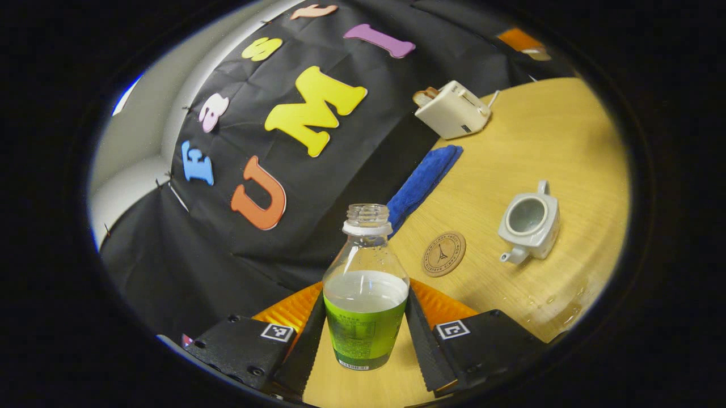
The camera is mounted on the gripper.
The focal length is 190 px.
From the lens, the point at (249, 234) is about 69.7 centimeters away.
Measured from the camera, the point at (484, 256) sits behind the point at (347, 259) by 8.5 centimeters.
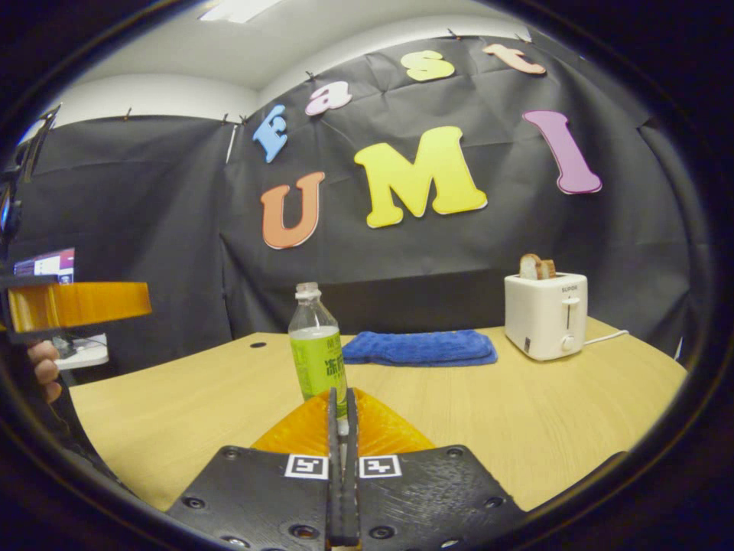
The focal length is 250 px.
From the lens, the wood-grain worktop near (196, 405) is about 28.3 centimeters away.
Measured from the camera, the point at (511, 385) sits behind the point at (370, 413) by 18.9 centimeters.
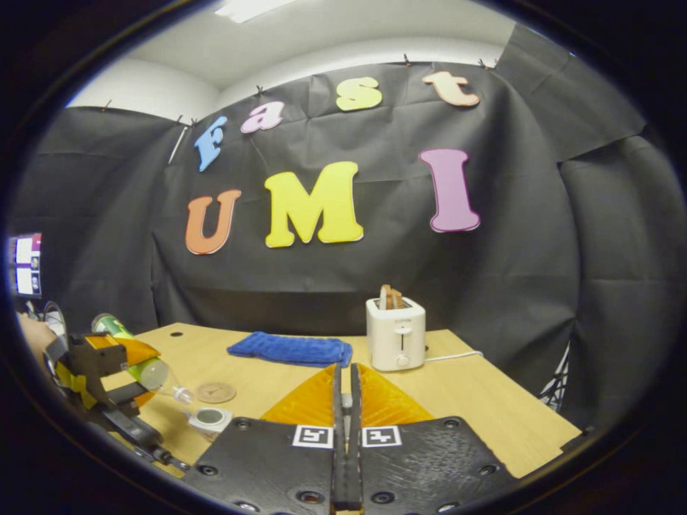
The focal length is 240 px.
From the lens, the blue cloth near (292, 351) is about 56.4 centimeters away.
Measured from the camera, the point at (155, 240) sits behind the white toaster near (394, 332) by 48.8 centimeters.
